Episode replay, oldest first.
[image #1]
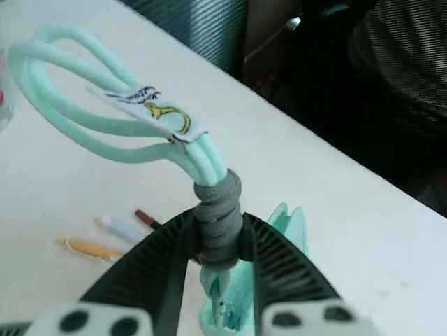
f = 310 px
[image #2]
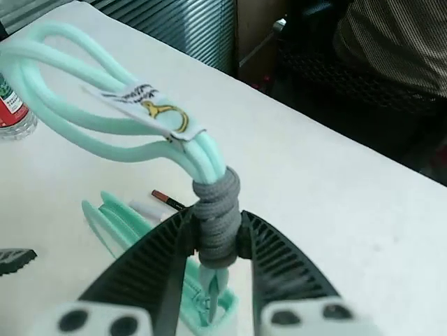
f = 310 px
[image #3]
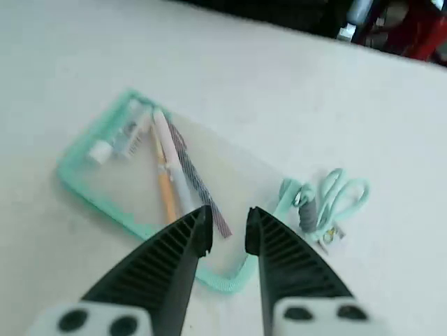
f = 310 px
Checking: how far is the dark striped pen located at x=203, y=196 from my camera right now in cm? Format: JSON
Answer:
{"answer_cm": 33.7}
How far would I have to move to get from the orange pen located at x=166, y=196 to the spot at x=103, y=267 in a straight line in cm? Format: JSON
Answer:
{"answer_cm": 8.8}
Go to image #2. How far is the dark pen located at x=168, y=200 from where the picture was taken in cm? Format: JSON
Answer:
{"answer_cm": 43.7}
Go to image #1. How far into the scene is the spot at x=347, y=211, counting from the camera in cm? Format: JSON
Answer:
{"answer_cm": 44.2}
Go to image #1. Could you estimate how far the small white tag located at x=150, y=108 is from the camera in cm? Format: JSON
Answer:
{"answer_cm": 10.7}
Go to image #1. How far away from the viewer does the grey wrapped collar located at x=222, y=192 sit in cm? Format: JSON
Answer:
{"answer_cm": 11.6}
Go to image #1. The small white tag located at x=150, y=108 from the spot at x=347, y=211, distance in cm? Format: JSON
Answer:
{"answer_cm": 39.3}
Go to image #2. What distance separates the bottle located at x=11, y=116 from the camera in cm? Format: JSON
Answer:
{"answer_cm": 44.9}
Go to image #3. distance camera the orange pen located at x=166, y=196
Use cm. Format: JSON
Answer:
{"answer_cm": 33.1}
